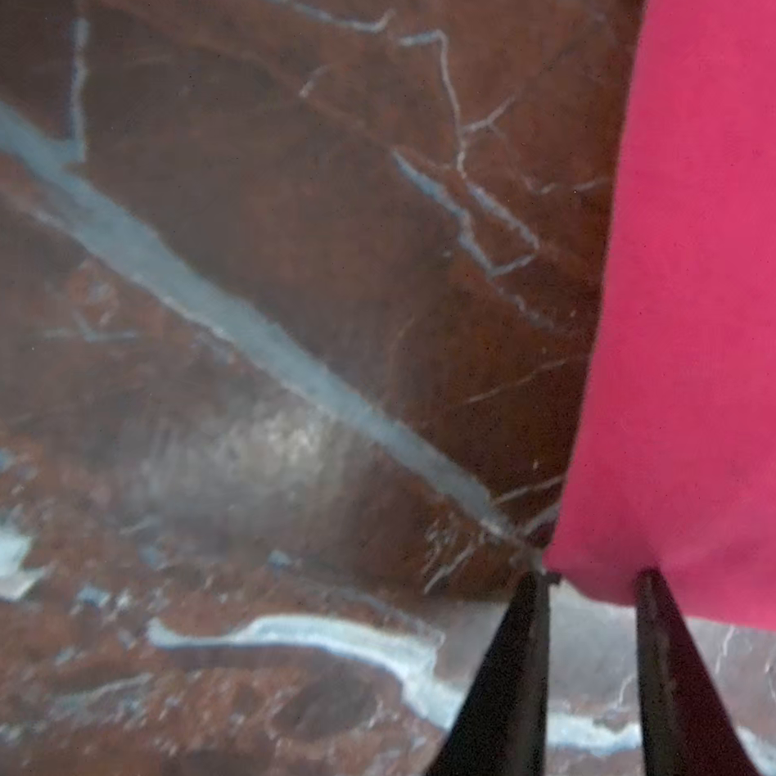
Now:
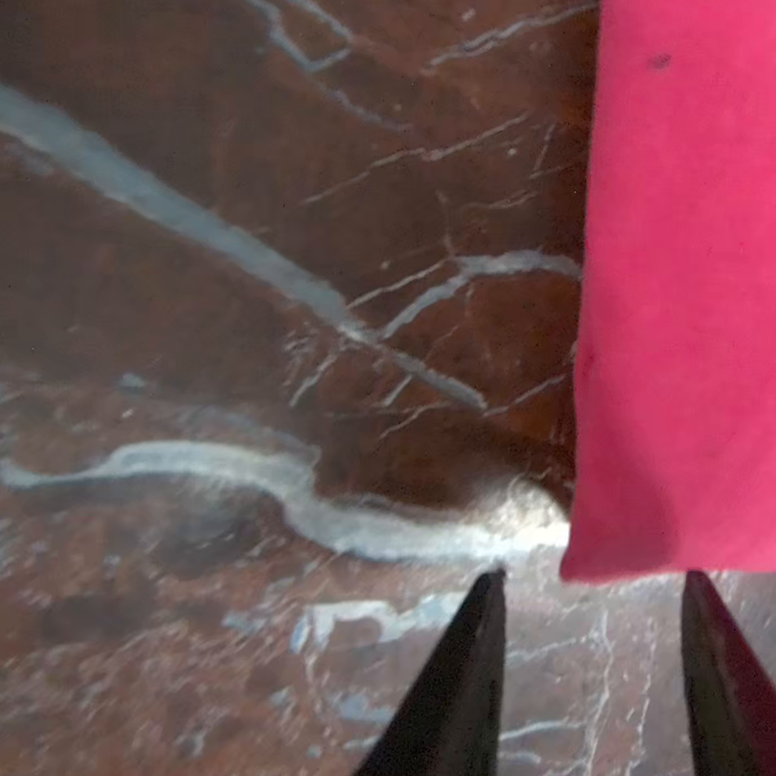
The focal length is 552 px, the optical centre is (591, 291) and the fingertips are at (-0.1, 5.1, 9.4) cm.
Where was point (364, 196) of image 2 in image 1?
[527, 397]
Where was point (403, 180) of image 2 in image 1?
[566, 384]
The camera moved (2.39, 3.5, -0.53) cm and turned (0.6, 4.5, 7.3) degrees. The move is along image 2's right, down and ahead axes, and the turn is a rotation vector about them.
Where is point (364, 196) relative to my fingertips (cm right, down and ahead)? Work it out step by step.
Same point in image 1: (527, 397)
Lens distortion: small
With the camera's turn undone = (527, 397) rotated by (-0.6, -4.5, -7.3) degrees = (497, 414)
Shift in y = 414 - 196 = 218 px
Pixels from centre = 414 - 291 = 123 px
Depth = (focal length × move down - pixels from centre × move ahead) / shift = (552 × 3.5 - 123 × (-0.53)) / 218 = (1932 - (-65.19)) / 218 = 1997.19 / 218 = 9.2 cm
Right of the camera = (x - centre x) × depth / focal length = (364 - 591) × 9.2 / 552 = -3.8 cm
Down from the camera = (y - centre y) × depth / focal length = (196 - 291) × 9.2 / 552 = -1.6 cm
Offset = (right, down, depth) - fingertips = (-3.8, -1.6, 9.2) - (-0.1, 5.1, 9.4) = (-3.7, -6.7, -0.2) cm
If I closed now, would that point be between the fingertips? no
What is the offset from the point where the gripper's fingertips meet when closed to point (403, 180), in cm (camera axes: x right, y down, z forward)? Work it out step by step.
Same point in image 1: (566, 384)
Lens distortion: small
With the camera's turn undone = (566, 384) rotated by (-0.6, -4.5, -7.3) degrees = (535, 396)
Shift in y = 396 - 180 = 216 px
Pixels from centre = 396 - 291 = 105 px
Depth = (focal length × move down - pixels from centre × move ahead) / shift = (552 × 3.5 - 105 × (-0.53)) / 216 = (1932 - (-55.65)) / 216 = 1987.65 / 216 = 9.2 cm
Right of the camera ≈ -3.1 cm
Down from the camera ≈ -1.7 cm
Offset = (right, down, depth) - fingertips = (-3.1, -1.7, 9.2) - (-0.1, 5.1, 9.4) = (-3.0, -6.8, -0.2) cm
If I closed now, would that point be between the fingertips? no
